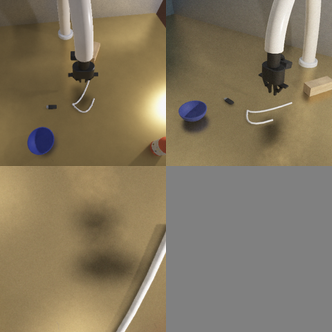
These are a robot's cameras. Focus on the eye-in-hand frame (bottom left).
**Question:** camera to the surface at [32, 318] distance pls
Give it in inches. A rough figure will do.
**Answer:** 6 in

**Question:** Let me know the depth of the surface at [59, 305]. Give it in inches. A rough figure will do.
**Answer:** 6 in

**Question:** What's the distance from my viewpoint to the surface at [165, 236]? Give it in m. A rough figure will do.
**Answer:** 0.13 m

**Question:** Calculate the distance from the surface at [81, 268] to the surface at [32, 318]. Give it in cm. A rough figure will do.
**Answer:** 7 cm

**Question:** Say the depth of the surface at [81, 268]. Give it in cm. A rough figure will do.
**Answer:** 14 cm

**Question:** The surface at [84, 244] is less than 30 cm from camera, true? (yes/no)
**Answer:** yes

